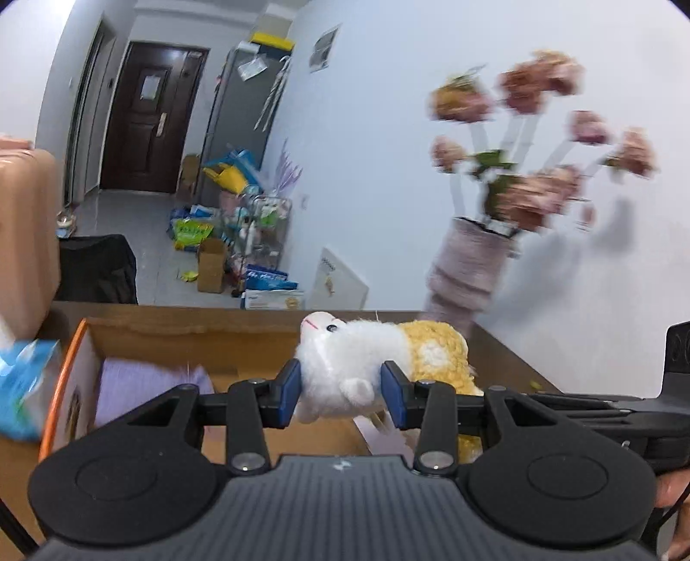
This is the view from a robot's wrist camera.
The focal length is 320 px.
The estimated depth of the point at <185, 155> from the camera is 3.72 meters.
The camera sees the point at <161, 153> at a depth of 3.54 meters.
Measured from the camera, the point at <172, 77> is 3.10 meters away.
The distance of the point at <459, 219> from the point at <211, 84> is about 4.31 meters.
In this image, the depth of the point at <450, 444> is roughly 0.07 meters.
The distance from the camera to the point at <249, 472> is 0.06 meters.
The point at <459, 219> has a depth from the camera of 0.54 meters.
